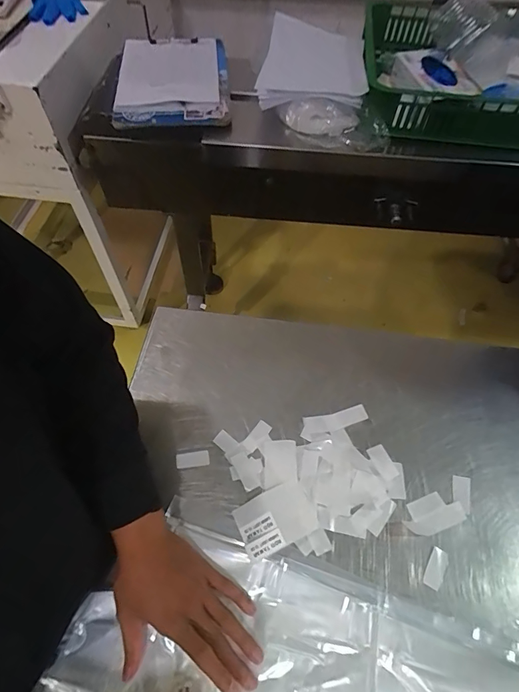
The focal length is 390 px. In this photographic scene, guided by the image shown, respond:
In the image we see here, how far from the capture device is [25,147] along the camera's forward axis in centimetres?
84.0

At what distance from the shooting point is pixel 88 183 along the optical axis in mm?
924

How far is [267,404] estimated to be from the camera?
0.547 meters

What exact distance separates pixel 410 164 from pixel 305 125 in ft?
0.706

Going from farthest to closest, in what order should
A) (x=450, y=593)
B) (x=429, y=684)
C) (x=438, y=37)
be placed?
1. (x=438, y=37)
2. (x=450, y=593)
3. (x=429, y=684)

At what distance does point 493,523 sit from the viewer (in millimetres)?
470

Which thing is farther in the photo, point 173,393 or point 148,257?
point 148,257

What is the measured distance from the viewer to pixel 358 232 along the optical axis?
1452 millimetres

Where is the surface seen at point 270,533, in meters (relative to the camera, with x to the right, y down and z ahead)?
(0.013, 0.214, 0.449)

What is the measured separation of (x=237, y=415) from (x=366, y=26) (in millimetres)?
805

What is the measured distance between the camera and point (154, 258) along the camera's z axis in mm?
1635

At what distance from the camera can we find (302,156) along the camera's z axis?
2.664 feet

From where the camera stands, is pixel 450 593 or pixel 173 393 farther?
pixel 173 393

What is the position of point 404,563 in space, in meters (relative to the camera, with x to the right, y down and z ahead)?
(0.165, 0.248, 0.448)

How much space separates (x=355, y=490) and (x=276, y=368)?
0.196 m

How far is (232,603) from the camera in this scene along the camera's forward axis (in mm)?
412

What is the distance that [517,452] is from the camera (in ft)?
1.678

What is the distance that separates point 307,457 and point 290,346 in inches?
6.72

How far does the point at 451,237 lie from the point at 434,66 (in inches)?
29.61

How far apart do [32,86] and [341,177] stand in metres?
0.619

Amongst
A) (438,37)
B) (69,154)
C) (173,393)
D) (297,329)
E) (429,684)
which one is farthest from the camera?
(69,154)

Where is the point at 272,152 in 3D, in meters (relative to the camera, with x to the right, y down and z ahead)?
(0.027, -0.409, 0.830)

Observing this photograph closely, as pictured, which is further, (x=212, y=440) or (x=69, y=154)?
(x=69, y=154)
